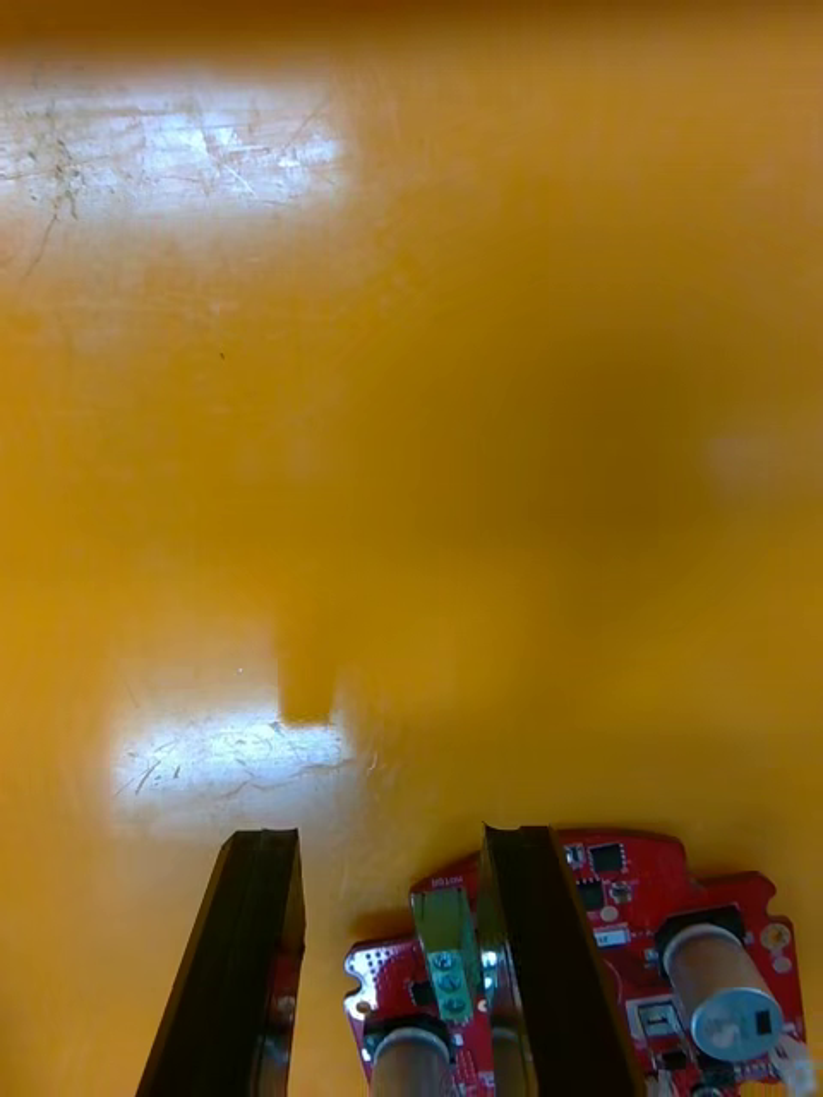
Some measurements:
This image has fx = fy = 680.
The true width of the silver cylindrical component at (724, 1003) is 1.5 cm.
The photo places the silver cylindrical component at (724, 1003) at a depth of 11.9 cm.
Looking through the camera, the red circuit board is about 13.0 cm away.
